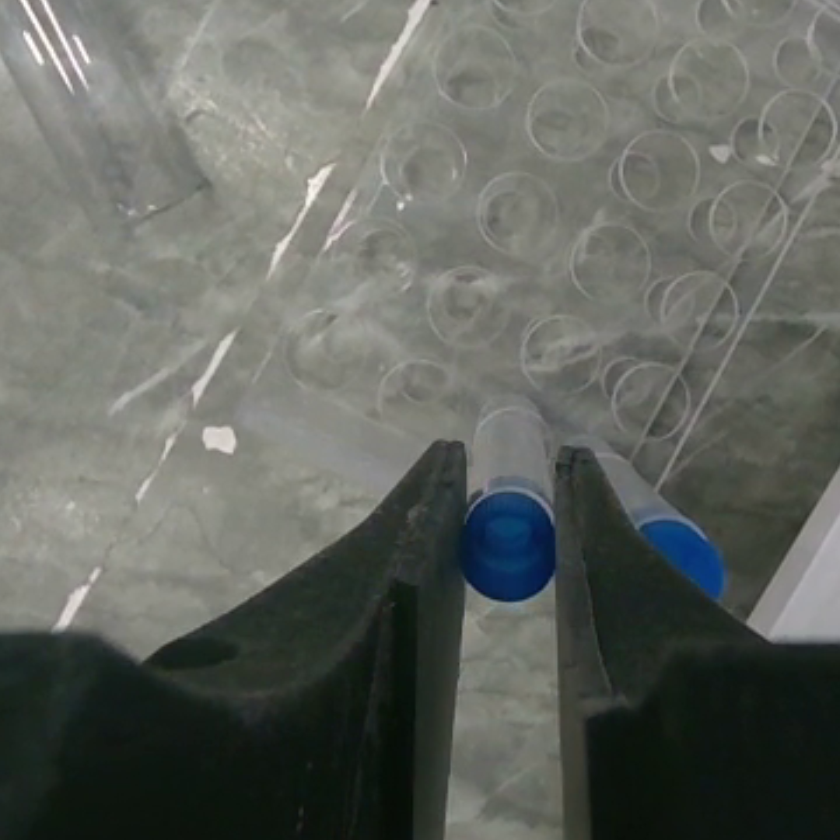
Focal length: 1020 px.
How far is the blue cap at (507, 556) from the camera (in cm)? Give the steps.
True size ≈ 1.4 cm
Edge pixels: (507, 491), (507, 600)
Size in the image = 600 - 491 = 109 px
Depth = focal length * true size / size in the image = 1020 * 1.4 / 109 = 13.1 cm
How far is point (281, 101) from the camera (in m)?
0.21
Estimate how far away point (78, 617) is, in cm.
21.2
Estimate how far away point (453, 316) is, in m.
0.21
